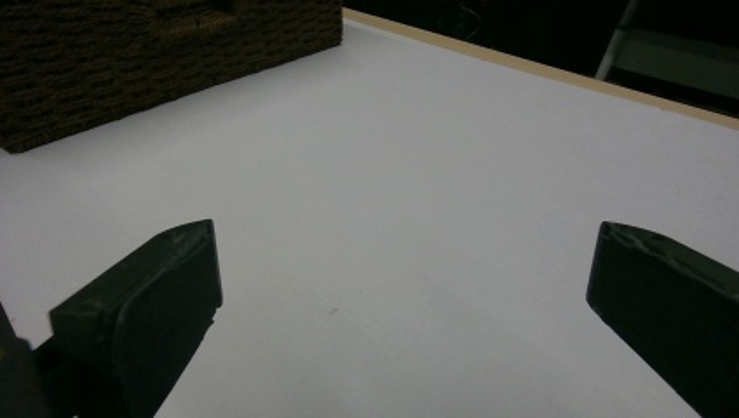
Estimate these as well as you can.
| the point at (86, 242) behind the point at (628, 378) (depth) | 5.7 centimeters |
| farther of the point at (577, 53) and the point at (462, 162) | the point at (577, 53) |
| the point at (696, 357) depth estimate | 6.6 centimeters |
| the point at (344, 117) or the point at (501, 401) in front | the point at (501, 401) |
| point-to-point distance the point at (577, 53)–the point at (501, 401) | 172.0 centimeters |
